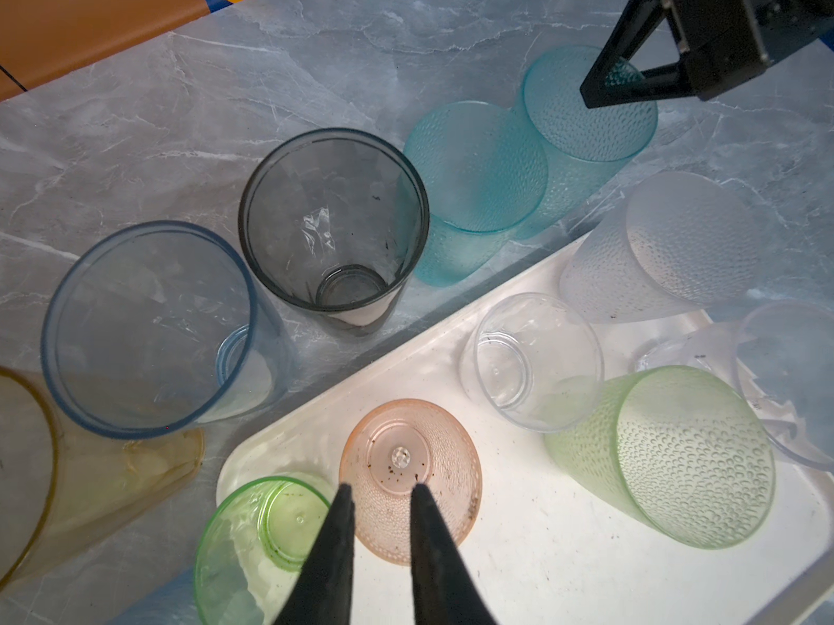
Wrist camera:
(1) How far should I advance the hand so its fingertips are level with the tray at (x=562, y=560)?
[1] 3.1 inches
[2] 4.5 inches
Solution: [1]
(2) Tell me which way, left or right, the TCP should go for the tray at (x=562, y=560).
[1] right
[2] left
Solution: [1]
